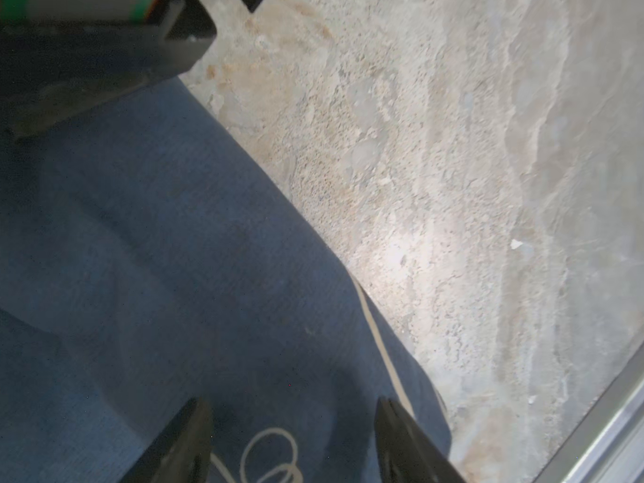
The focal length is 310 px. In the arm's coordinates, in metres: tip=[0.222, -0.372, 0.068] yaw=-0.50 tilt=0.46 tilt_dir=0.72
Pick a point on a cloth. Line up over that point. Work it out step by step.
Cloth: at (6, 306)
Spot straight below the gripper: (282, 333)
Gap right in the picture ≈ -0.100 m
Gap up in the picture ≈ 0.023 m
Picture right, in the arm's axes = (cos(yaw), sin(yaw)) = (cos(-0.50), sin(-0.50)) = (0.878, -0.479)
Picture up, in the arm's axes = (-sin(yaw), cos(yaw)) = (0.479, 0.878)
Move = gap right × picture right + gap up × picture up = -0.100 × (0.878, -0.479) + 0.023 × (0.479, 0.878) = (-0.077, 0.068) m
Goal = tip + move = (0.222, -0.372) + (-0.077, 0.068) = (0.145, -0.304) m
Distance to move = √((-0.077)² + 0.068²) = 0.103 m
Lined up before moving (within 0.02 m)? 0.103 ≥ 0.02, so no
